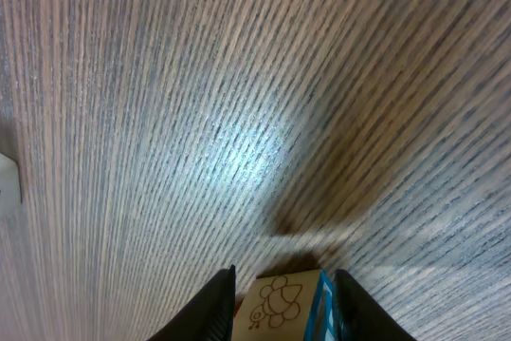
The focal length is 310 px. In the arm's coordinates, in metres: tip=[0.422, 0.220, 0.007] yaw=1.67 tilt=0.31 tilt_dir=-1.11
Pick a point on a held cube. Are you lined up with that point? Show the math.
Held cube: pixel (279, 302)
Spot straight below the gripper: (295, 248)
Gap right in the picture ≈ -0.002 m
Gap up in the picture ≈ -0.012 m
Picture right, in the arm's axes = (cos(yaw), sin(yaw)) = (cos(1.67), sin(1.67)) = (-0.099, 0.995)
Picture up, in the arm's axes = (-sin(yaw), cos(yaw)) = (-0.995, -0.099)
Move = gap right · picture right + gap up · picture up = -0.002 · (-0.099, 0.995) + (-0.012) · (-0.995, -0.099) = (0.012, -0.001) m
Goal = tip + move = (0.422, 0.220) + (0.012, -0.001) = (0.434, 0.219) m
Length of the move = √(0.012² + (-0.001)²) = 0.012 m
Lined up (within 0.02 m)? 0.012 < 0.02, so yes
